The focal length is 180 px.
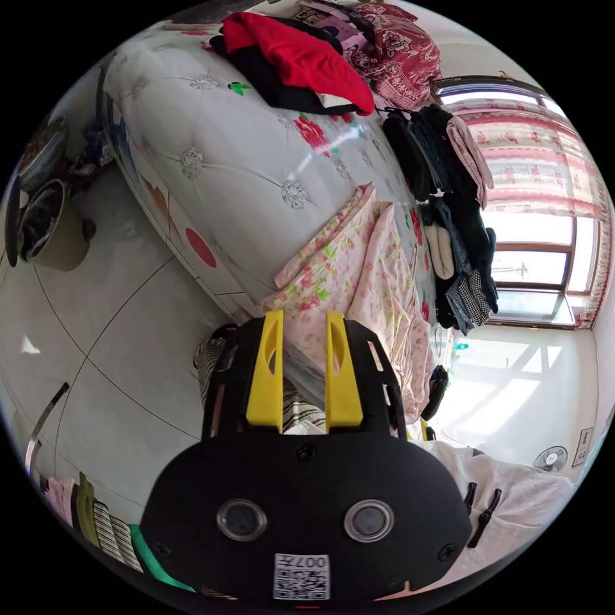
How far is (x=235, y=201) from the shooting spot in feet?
0.46

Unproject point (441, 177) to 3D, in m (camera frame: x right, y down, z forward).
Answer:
(0.512, -0.520, 0.462)

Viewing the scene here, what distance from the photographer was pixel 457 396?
1.52m

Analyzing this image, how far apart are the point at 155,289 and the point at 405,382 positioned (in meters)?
1.03

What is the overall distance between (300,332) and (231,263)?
119mm

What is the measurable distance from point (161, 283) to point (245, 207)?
810 millimetres

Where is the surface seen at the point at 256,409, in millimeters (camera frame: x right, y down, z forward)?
(-21, 38, 62)

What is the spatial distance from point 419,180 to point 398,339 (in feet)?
2.09

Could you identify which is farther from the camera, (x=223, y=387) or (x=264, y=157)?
(x=264, y=157)

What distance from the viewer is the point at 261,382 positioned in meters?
0.07

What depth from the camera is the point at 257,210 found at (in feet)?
0.49

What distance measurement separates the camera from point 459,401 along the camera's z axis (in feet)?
4.79

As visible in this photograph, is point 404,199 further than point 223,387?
Yes

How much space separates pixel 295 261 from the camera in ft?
0.56

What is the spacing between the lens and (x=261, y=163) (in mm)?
138

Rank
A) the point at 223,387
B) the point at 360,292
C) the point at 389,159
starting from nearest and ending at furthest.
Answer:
the point at 223,387
the point at 360,292
the point at 389,159

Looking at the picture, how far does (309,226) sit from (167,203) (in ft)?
0.90

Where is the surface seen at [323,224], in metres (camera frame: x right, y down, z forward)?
(0.016, -0.100, 0.190)

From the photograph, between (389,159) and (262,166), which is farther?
(389,159)

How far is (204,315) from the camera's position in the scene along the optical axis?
81.6 cm

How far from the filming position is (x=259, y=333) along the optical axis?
0.315ft

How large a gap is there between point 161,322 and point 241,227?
0.81 meters

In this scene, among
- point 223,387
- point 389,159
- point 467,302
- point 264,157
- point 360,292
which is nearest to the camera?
point 223,387
